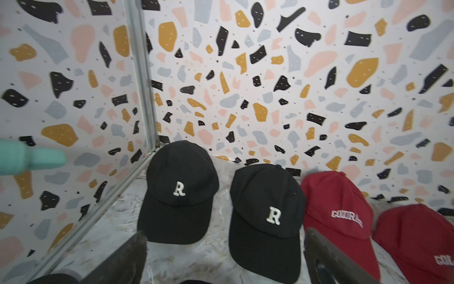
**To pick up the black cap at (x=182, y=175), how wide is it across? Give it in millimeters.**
168

